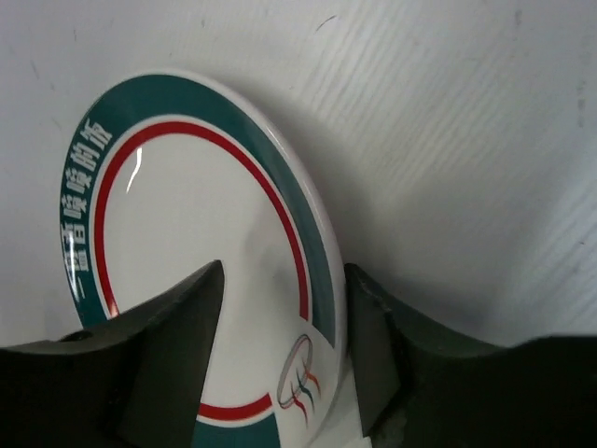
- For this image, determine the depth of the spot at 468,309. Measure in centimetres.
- It's 12.8 centimetres away.
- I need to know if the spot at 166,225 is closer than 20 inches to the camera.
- Yes
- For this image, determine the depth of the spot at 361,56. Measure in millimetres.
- It's 131 millimetres away.
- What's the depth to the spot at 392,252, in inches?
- I'd estimate 5.5 inches.
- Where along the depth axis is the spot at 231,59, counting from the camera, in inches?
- Its depth is about 6.3 inches.
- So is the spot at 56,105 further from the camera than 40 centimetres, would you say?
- No
